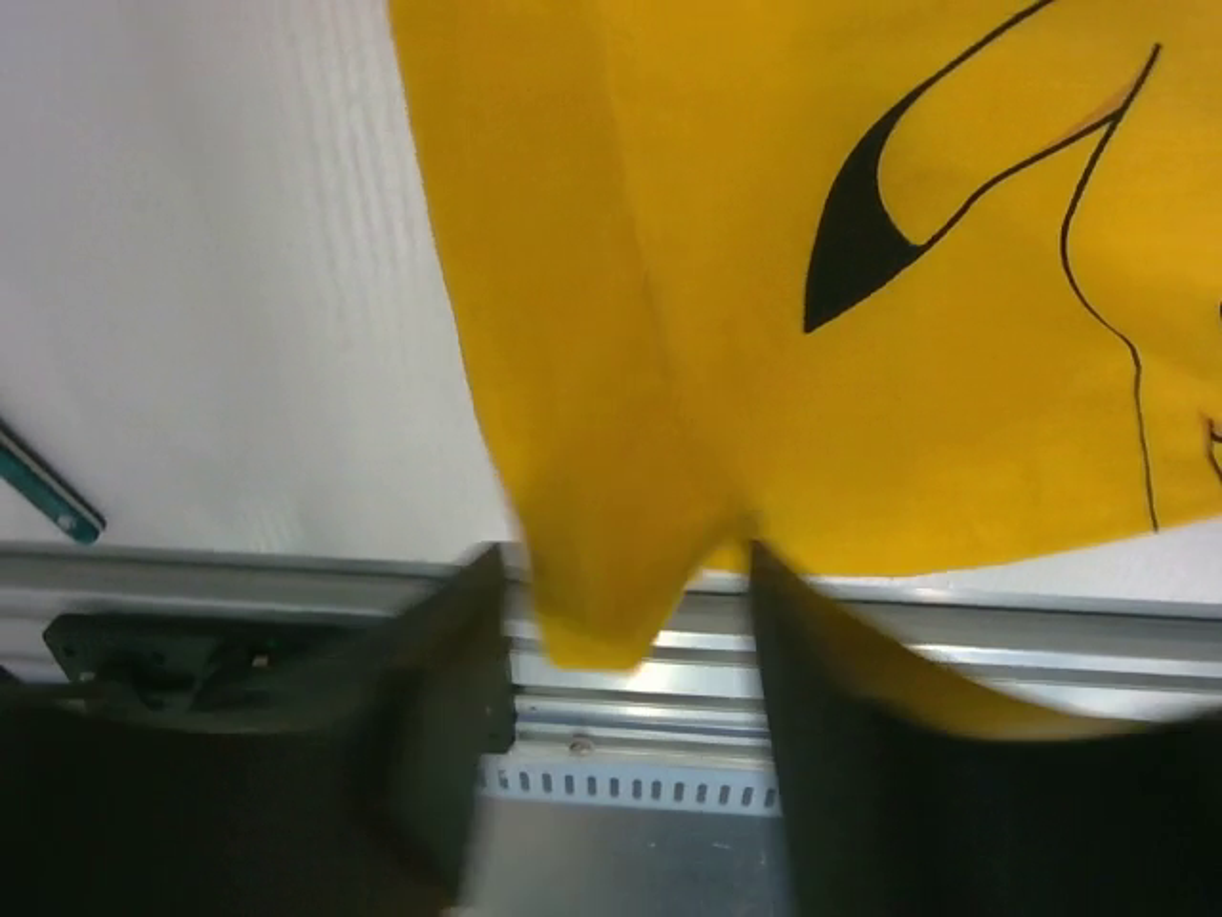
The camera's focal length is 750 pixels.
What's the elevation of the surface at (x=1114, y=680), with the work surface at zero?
0.0 centimeters.

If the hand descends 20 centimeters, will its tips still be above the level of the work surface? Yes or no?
No.

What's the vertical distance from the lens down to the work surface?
20.4 centimeters.

